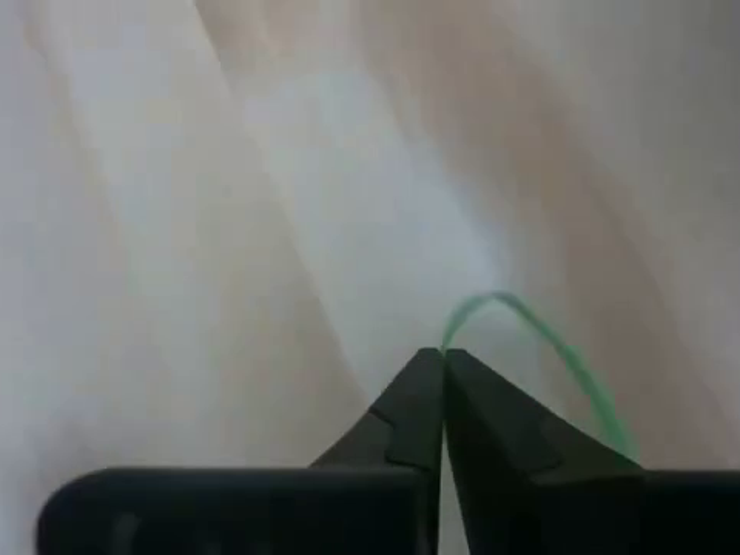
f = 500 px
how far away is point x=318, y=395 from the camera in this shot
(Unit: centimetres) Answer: 12.1 cm
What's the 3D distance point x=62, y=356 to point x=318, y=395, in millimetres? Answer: 64 mm
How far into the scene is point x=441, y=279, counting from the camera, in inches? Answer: 4.9 in
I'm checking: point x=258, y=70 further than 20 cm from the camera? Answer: no
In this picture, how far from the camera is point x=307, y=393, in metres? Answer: 0.121 m
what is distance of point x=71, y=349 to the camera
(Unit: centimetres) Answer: 12.7 cm
